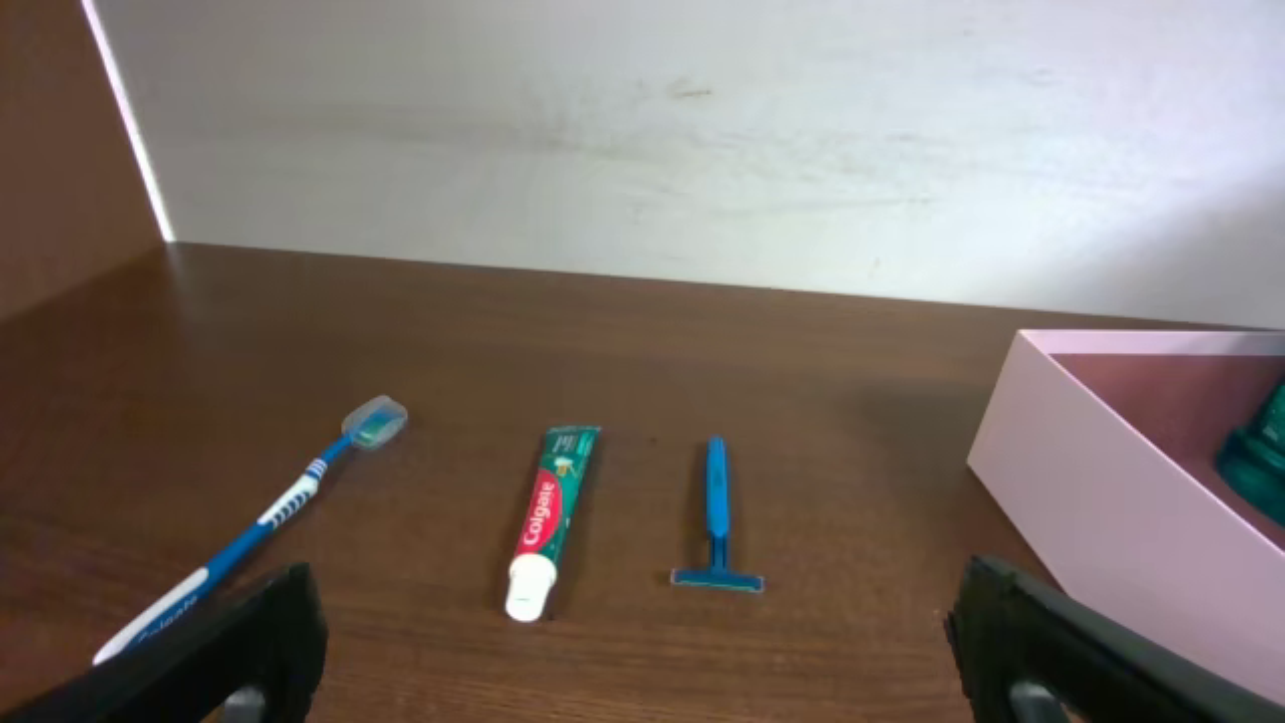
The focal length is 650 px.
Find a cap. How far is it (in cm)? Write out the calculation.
Location: (533, 573)
Edge pixels: (526, 622), (535, 554)
Apparent span = √((535 - 526)² + (622 - 554)²) = 69 px
Actual span ≈ 2.8 cm
Distance from the camera = focal length · actual span / apparent span = 650 · 2.8 / 69 = 26.4 cm
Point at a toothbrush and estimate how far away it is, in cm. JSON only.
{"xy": [376, 420], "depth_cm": 39.1}
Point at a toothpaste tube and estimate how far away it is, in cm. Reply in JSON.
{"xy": [569, 440], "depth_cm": 38.0}
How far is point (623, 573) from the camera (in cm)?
31.4
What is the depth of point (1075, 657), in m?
0.07
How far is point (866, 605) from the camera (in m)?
0.30
